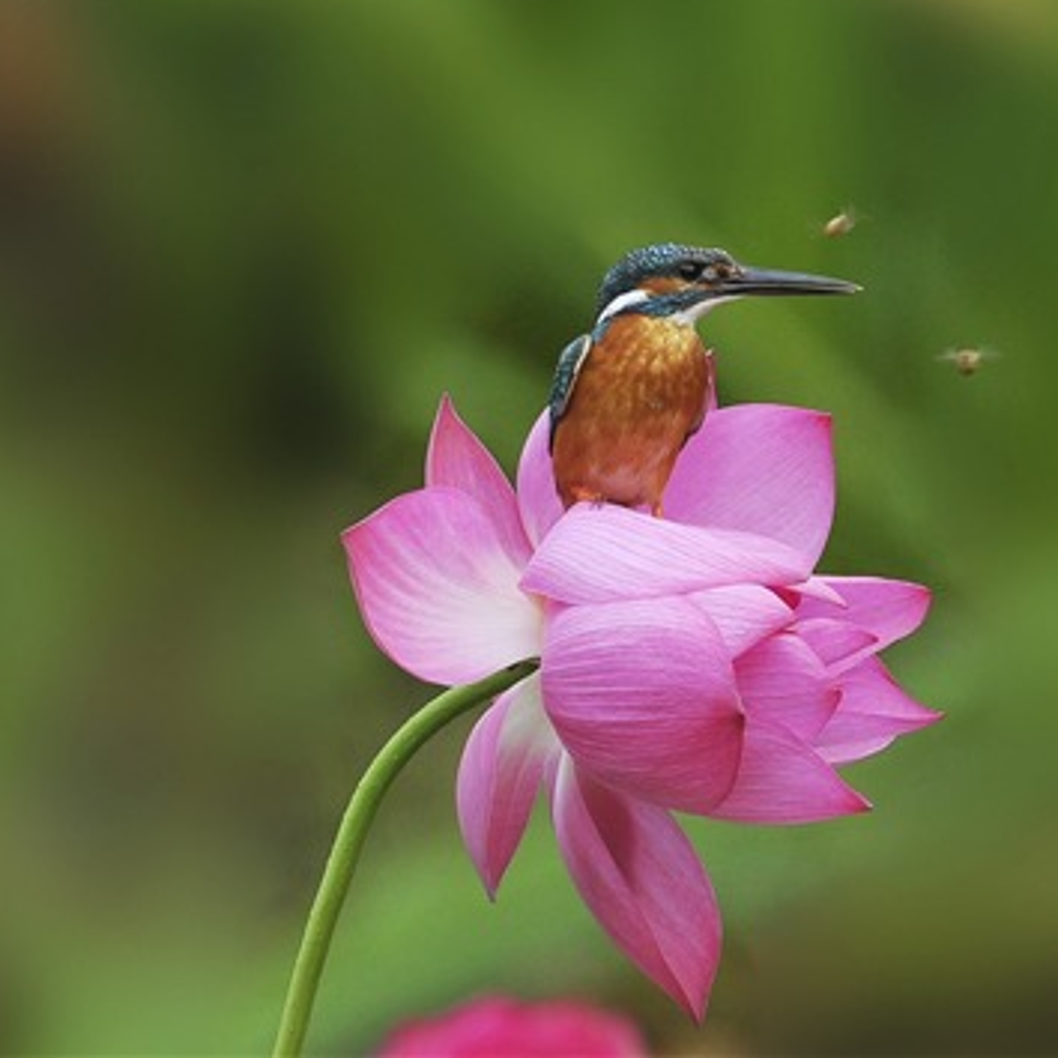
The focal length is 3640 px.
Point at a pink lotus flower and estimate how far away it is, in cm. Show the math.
Location: (644, 661)
Endpoints: (410, 494), (859, 811)
Apparent size = sqrt((859 - 410)^2 + (811 - 494)^2) = 550 px
Actual size ≈ 15.5 cm
Distance from the camera = focal length * actual size / apparent size = 3640 * 15.5 / 550 = 102.6 cm
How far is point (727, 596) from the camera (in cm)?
100.5
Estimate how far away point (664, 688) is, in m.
0.993
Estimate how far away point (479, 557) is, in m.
1.043
